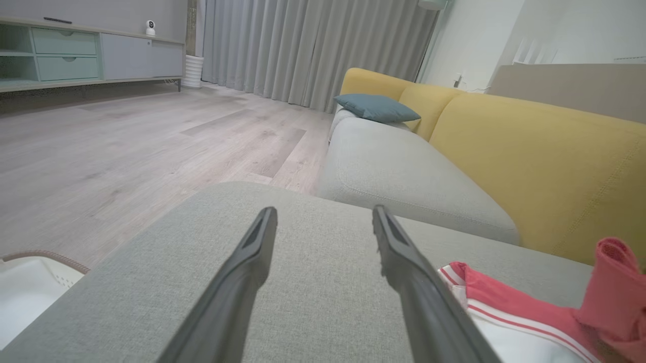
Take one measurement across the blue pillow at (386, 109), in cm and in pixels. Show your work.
True span ≈ 65.0 cm
Edge pixels: (334, 98), (420, 117)
Span in pixels = √((420 − 334)² + (117 − 98)²) = 88 px
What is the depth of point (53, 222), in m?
0.72
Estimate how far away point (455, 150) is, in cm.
122.4
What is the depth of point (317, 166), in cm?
163.5
